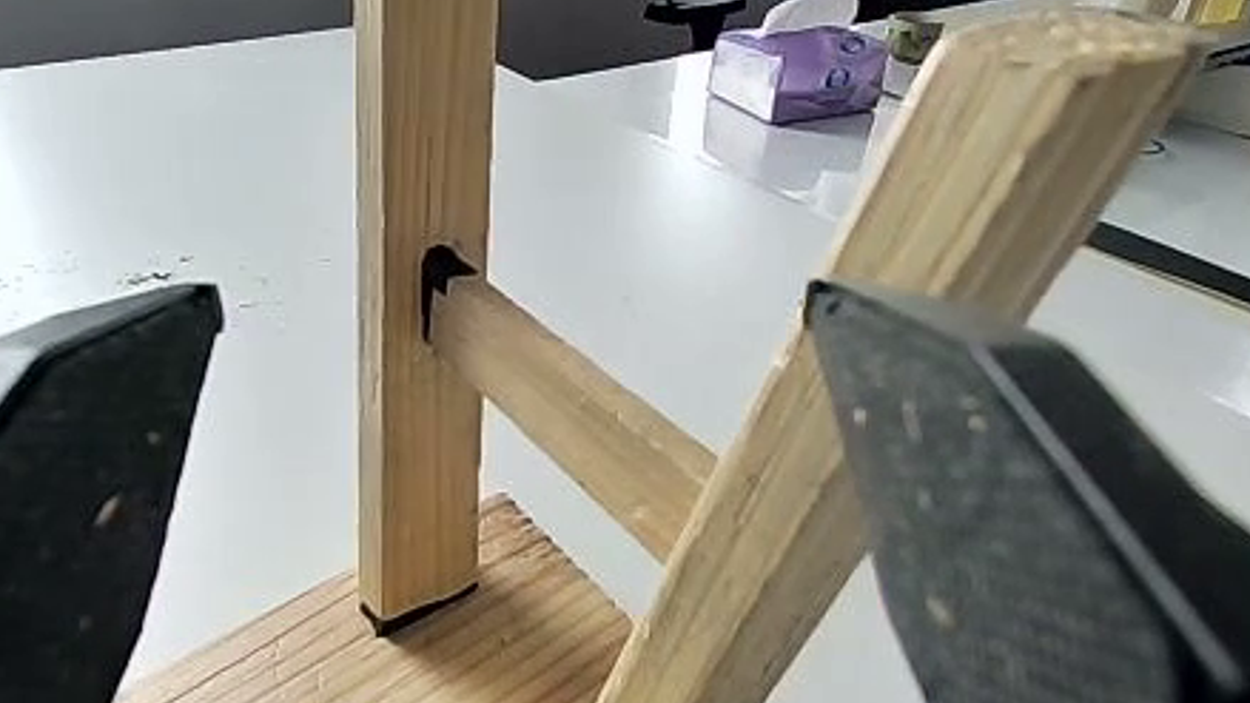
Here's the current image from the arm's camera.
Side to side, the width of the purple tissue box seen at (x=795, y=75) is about 7 centimeters.
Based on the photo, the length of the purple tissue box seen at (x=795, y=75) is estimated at 15 centimeters.
